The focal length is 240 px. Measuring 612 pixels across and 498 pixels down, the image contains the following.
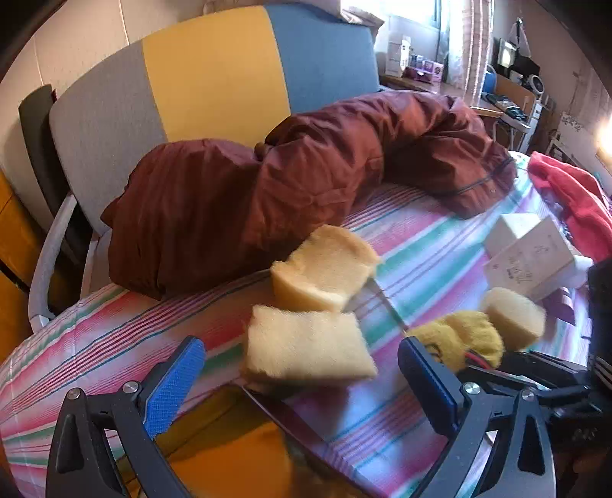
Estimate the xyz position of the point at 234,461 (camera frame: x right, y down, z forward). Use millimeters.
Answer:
(-50, 146, 127)

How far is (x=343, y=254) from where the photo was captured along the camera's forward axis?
173 mm

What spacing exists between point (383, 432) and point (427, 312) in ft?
0.36

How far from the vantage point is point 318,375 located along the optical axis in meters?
0.12

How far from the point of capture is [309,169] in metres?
0.15

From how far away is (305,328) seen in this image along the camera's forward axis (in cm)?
13.1

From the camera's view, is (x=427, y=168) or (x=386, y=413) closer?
(x=386, y=413)

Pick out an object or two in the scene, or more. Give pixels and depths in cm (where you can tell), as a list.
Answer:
- red cloth [573, 199]
- maroon jacket [306, 183]: 15.5 cm
- striped cloth [420, 245]: 22.8 cm
- yellow sponge block [306, 345]: 12.4 cm

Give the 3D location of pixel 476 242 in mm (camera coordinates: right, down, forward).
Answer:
(217, -31, 229)

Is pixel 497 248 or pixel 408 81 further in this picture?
pixel 408 81

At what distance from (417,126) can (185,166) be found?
263mm

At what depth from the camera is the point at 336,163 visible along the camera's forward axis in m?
0.16

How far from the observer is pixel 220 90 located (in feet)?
1.62

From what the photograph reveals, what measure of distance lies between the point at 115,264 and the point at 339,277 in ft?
0.77

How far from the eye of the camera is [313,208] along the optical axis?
17.0cm

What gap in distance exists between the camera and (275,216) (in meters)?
0.16

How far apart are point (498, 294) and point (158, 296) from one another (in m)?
0.30

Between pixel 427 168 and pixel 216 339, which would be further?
pixel 427 168
